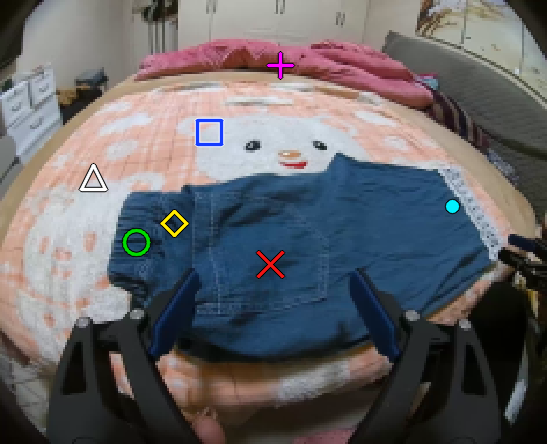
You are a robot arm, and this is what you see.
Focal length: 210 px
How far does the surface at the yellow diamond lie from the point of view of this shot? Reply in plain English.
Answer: Roughly 14.1 cm.
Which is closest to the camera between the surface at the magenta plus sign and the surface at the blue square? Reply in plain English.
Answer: The surface at the blue square sits closer.
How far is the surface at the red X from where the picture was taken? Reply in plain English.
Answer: Maybe 15.9 cm.
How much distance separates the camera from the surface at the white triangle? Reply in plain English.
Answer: 23.2 cm.
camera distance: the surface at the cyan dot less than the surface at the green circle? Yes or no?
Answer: No.
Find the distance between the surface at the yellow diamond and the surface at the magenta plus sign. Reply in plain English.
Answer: Estimated: 101.1 cm.
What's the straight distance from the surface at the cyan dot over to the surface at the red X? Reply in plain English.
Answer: I'd say 32.1 cm.
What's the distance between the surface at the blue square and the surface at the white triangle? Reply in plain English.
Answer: Straight line: 21.4 cm.
